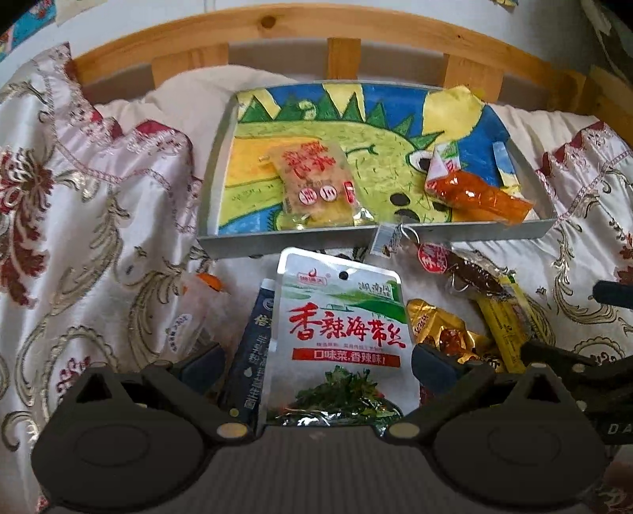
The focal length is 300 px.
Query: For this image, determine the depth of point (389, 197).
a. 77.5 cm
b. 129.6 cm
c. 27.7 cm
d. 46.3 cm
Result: c
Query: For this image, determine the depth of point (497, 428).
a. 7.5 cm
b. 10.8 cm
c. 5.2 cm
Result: c
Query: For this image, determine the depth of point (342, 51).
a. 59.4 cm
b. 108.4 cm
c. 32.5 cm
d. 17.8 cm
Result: c
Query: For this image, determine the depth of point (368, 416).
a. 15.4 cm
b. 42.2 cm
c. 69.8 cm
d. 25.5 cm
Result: a
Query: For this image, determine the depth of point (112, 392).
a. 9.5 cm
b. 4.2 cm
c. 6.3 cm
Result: c
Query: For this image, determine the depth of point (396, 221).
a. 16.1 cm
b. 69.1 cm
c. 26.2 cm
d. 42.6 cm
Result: c
